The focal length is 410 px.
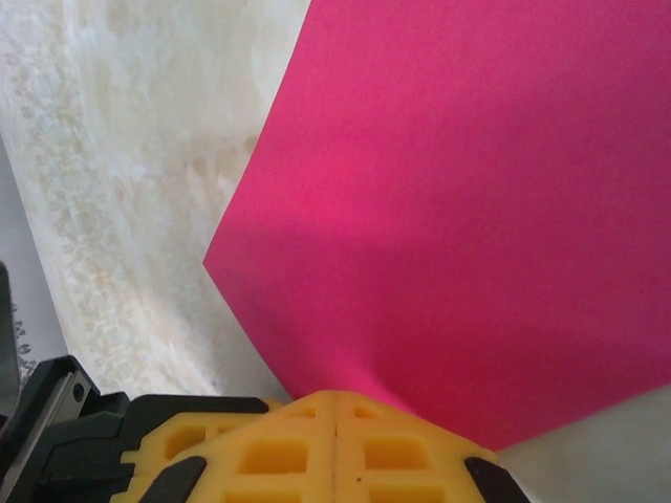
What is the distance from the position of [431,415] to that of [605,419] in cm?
3.6

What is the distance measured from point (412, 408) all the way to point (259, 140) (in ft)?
0.260

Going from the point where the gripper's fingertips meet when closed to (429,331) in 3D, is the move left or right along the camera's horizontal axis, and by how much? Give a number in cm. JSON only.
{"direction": "right", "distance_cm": 1.9}

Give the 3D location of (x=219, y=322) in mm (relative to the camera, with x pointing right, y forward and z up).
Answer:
(-46, 163, -26)

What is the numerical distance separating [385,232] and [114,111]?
0.157 metres

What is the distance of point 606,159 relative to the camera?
5.7 centimetres

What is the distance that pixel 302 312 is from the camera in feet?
0.392

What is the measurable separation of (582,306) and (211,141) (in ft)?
0.368

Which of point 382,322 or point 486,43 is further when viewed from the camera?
point 382,322

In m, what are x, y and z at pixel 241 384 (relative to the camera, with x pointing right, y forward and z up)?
(-0.037, 0.164, -0.051)

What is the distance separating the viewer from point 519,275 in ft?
0.229

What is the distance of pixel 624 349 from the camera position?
61 millimetres

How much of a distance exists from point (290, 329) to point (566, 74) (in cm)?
9.6

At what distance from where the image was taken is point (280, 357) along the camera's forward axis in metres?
0.135

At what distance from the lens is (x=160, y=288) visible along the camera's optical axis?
20.2cm

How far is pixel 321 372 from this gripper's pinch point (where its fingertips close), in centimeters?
2.8

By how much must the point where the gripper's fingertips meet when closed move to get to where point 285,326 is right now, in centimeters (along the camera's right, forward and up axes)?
(-1.6, 3.5, 1.3)

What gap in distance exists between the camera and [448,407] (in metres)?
0.089

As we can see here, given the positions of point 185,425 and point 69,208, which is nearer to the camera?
point 185,425

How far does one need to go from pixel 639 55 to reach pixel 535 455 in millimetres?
68

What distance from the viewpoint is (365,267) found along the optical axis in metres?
0.096

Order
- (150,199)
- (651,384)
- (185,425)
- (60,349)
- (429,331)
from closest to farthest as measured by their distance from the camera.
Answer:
1. (651,384)
2. (429,331)
3. (185,425)
4. (150,199)
5. (60,349)

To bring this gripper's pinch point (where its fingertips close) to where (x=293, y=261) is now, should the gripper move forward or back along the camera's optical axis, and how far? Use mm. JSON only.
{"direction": "forward", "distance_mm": 23}

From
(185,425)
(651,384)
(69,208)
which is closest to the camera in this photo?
(651,384)

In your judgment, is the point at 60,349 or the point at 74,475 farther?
the point at 60,349

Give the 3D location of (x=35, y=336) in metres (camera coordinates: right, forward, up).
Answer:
(-0.380, 0.516, -0.102)

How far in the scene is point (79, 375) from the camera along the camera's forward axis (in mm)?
133
